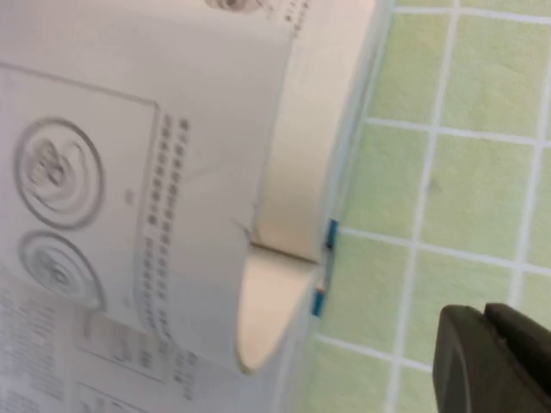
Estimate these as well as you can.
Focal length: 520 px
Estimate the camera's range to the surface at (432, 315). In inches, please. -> 9.3 in
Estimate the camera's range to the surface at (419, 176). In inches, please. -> 9.8 in
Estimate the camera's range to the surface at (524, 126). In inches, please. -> 9.4 in
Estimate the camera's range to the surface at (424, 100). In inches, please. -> 9.8 in
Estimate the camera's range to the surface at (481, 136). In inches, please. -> 9.6 in
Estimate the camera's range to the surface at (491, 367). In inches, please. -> 3.1 in
